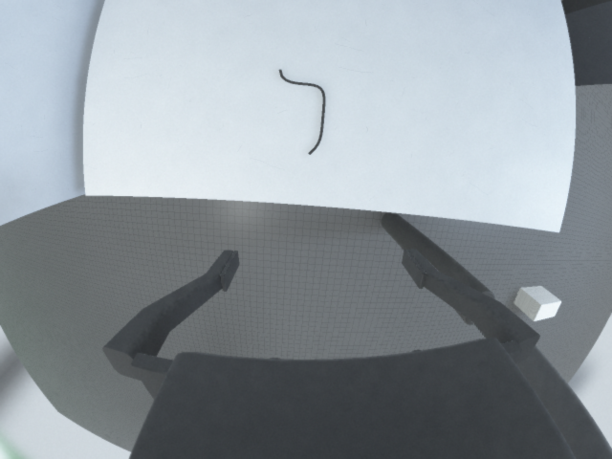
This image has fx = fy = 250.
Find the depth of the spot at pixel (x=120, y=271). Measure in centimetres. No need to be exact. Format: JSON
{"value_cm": 116}

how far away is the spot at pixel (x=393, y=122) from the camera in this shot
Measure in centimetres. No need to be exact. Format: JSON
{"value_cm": 35}

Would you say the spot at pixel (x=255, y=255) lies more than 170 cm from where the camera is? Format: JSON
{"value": false}

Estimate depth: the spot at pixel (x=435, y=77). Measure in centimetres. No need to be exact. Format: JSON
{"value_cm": 32}

